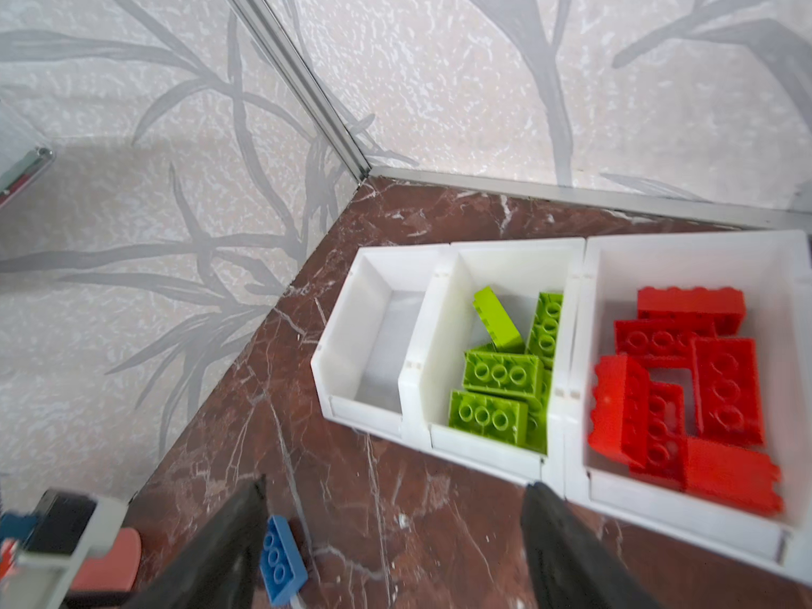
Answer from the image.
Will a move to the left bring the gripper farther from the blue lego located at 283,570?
no
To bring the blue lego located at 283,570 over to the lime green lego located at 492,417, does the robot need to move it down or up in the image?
up
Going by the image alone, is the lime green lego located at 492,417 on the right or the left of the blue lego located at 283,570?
right
